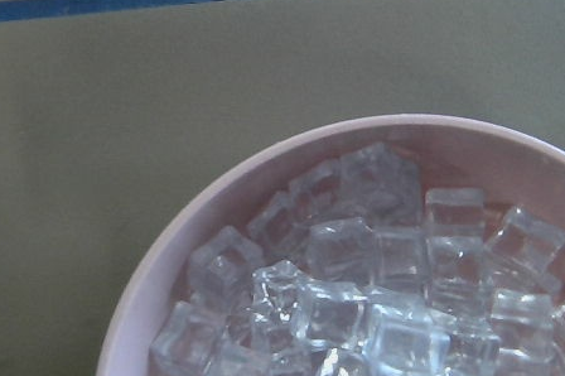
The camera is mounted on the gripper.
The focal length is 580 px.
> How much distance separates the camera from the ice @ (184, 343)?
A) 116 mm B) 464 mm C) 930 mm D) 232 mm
D
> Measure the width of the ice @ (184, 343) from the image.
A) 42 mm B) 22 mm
B
